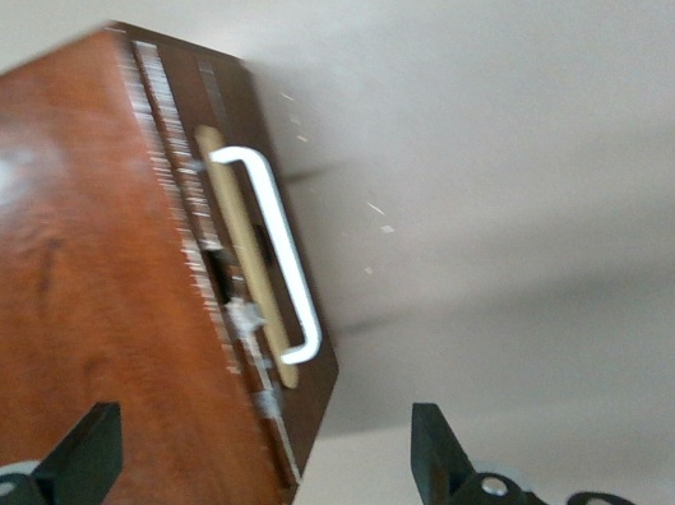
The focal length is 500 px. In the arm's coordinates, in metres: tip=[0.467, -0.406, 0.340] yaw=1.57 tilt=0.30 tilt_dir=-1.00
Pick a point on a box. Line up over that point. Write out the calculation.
Box: pixel (54, 300)
Where the gripper would land: (375, 207)
Offset right in the image ≈ -0.203 m
Offset up in the image ≈ -0.030 m
Image right, in the arm's axes = (cos(yaw), sin(yaw)) = (cos(1.57), sin(1.57)) = (0.001, 1.000)
Image up, in the arm's axes = (-sin(yaw), cos(yaw)) = (-1.000, 0.001)
Move = offset right * image right + offset up * image up = -0.203 * (0.001, 1.000) + (-0.030) * (-1.000, 0.001) = (0.030, -0.203) m
Goal = tip + move = (0.467, -0.406) + (0.030, -0.203) = (0.497, -0.609) m
Distance to move = sqrt(0.030^2 + (-0.203)^2) = 0.205 m
Lined up to begin with (within 0.02 m)? 0.205 >= 0.02, so no
